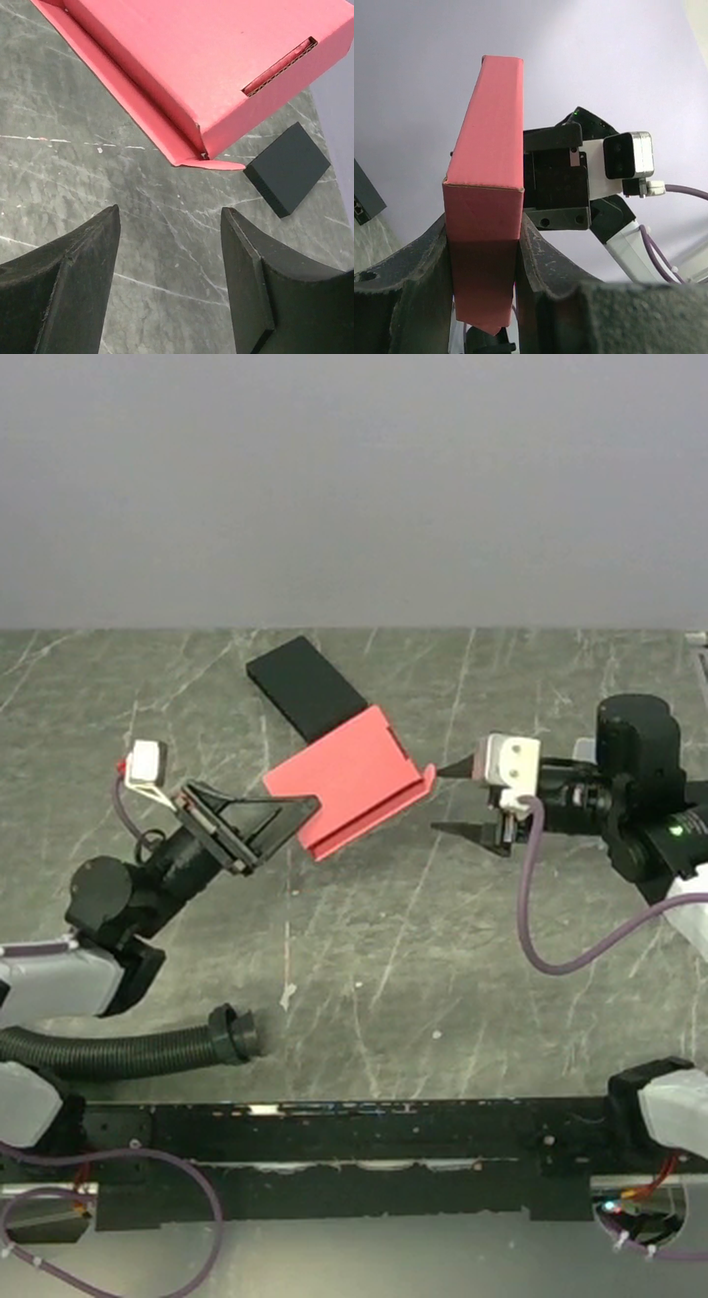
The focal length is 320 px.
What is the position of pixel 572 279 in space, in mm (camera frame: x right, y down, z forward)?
(9, 24, 75)

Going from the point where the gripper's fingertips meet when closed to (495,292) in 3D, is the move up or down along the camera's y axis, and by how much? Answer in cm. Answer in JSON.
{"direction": "down", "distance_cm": 2.8}

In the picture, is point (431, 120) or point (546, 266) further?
point (431, 120)

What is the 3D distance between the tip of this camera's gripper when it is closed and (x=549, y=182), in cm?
16.0

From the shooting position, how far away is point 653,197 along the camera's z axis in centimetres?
86.5

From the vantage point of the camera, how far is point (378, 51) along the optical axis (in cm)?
70.0

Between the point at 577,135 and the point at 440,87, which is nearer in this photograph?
the point at 577,135

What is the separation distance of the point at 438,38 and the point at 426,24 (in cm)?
4.0

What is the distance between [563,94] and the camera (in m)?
0.779

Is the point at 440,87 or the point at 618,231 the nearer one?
the point at 618,231

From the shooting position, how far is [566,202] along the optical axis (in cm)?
29.9

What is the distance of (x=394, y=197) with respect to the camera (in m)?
0.732

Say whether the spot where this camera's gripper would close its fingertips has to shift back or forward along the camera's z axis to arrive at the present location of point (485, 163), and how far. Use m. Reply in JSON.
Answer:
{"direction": "back", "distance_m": 0.044}

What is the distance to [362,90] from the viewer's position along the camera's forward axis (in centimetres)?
70.4

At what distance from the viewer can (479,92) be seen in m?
0.148

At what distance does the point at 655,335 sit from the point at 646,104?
0.866 meters

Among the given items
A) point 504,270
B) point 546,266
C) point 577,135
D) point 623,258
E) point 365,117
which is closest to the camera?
point 546,266

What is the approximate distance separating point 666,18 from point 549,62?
318 millimetres

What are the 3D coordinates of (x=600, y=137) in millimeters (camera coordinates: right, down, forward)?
(78, -45, 376)

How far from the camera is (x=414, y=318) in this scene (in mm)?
62

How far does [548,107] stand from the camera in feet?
2.541

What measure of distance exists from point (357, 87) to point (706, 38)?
2.963 feet

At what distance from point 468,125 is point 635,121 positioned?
0.772 meters

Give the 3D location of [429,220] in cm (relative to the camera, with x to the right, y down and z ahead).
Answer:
(-24.5, 10.6, 74.9)

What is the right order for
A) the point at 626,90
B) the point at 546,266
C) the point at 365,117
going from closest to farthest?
1. the point at 546,266
2. the point at 365,117
3. the point at 626,90

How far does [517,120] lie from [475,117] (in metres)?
0.017

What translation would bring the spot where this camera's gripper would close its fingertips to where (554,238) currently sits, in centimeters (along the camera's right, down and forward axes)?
(7.8, 13.4, 64.7)
